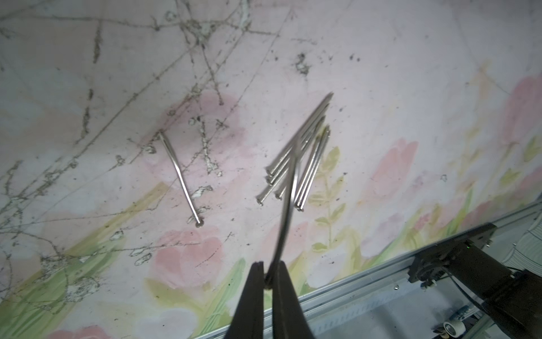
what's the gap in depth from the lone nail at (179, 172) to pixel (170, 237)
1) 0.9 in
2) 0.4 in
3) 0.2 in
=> 1
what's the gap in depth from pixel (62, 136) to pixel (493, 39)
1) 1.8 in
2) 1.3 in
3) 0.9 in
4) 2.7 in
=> 4
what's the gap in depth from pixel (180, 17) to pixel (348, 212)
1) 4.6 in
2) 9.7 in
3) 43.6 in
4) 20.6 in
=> 1
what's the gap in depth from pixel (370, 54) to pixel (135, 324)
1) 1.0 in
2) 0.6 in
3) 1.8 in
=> 3
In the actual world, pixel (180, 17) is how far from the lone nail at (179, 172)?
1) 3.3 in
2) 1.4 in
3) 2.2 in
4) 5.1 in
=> 1
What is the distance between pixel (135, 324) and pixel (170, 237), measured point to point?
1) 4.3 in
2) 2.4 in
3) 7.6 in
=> 1
